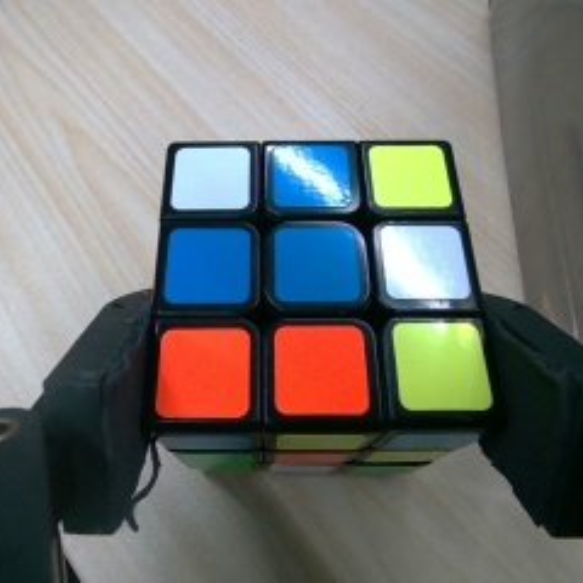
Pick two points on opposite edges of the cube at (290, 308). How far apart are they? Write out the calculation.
Physical size ≈ 5.4 cm
Edges: (154, 308), (482, 308)
Size in pixels = 482 − 154 = 328 px
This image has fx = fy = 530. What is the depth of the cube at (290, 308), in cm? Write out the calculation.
Distance = focal length × physical size / size in pixels = 530 × 5.4 / 328 = 8.7 cm
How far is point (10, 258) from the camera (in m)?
0.163
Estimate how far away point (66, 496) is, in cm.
6.9
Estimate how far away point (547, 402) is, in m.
0.070
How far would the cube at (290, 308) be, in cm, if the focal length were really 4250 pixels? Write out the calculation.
Distance = focal length × physical size / size in pixels = 4250 × 5.4 / 328 = 70.0 cm
